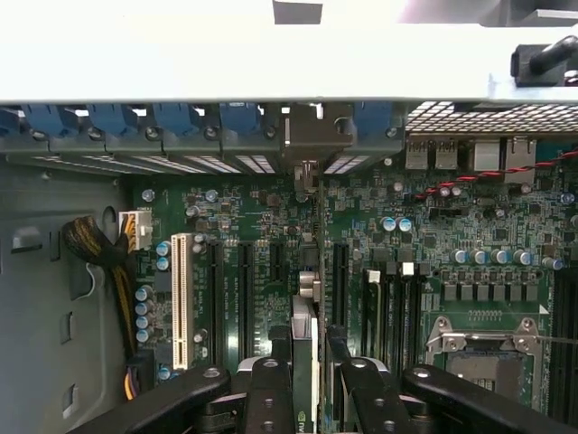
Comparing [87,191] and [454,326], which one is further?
[454,326]

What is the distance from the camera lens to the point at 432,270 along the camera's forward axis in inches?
9.05

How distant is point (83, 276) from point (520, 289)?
25.9 cm

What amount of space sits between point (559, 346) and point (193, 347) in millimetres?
236

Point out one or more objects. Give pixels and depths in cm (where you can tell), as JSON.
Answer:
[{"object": "CPU socket", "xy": [482, 347], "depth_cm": 23.0}, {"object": "gpu", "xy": [305, 316]}, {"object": "blue clips", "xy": [239, 117], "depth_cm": 10.8}]

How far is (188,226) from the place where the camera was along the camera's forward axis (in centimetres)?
23.2

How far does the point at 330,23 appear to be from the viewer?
0.239 meters

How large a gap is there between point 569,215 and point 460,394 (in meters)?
0.199

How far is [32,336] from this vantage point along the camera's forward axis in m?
0.154

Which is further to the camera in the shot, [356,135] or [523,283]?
[523,283]

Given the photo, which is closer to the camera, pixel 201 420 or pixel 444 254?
pixel 201 420

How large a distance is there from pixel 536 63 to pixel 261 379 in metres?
0.103

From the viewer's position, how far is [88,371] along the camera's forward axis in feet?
0.639

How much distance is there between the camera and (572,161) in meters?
0.222

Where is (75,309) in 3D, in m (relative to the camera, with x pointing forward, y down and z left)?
(0.184, 0.046, 0.111)

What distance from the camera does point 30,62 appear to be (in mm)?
78

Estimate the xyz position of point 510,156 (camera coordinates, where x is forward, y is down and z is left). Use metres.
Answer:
(0.197, -0.036, -0.124)

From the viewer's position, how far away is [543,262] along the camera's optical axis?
22.8 centimetres
